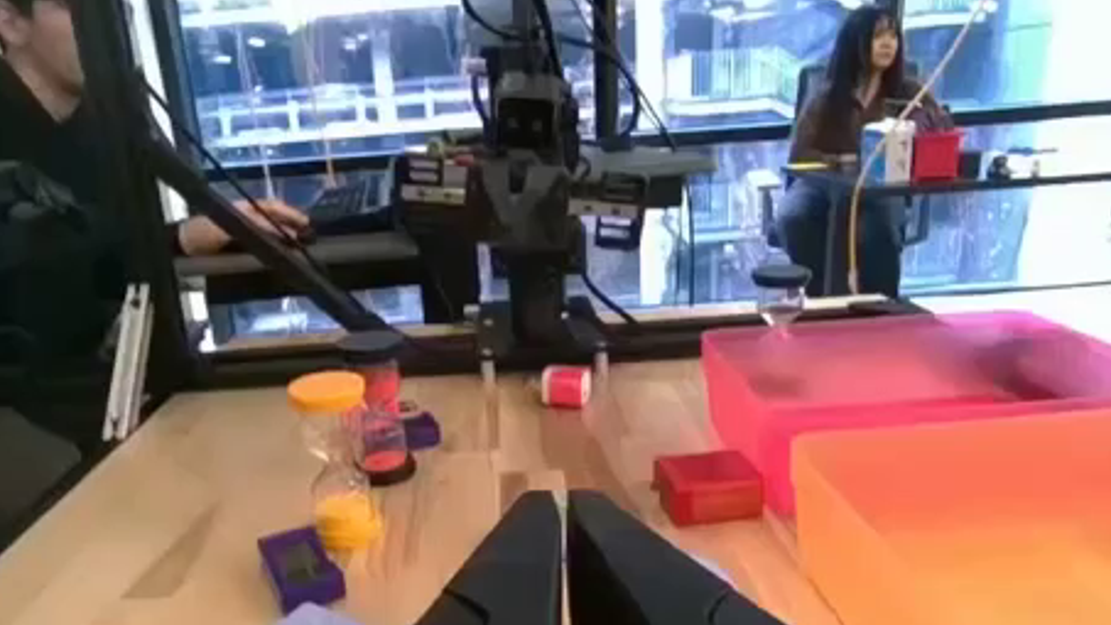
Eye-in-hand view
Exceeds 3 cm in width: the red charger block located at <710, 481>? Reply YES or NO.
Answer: YES.
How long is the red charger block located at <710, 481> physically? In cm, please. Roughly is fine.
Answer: 6
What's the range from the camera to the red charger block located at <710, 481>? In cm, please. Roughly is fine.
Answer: 46
